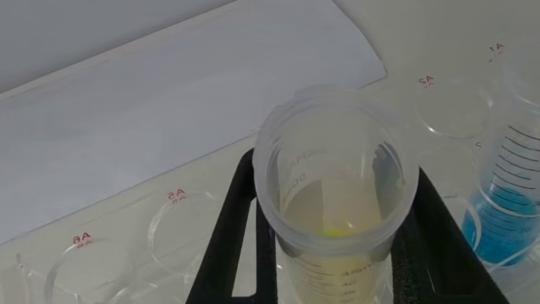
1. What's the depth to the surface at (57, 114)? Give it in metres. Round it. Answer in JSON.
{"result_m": 0.29}
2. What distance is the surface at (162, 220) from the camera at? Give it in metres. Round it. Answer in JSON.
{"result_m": 0.25}
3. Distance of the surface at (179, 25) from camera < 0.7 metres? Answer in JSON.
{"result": true}
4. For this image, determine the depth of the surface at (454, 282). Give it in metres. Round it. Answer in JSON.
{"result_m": 0.08}
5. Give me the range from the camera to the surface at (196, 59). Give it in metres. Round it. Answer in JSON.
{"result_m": 0.31}
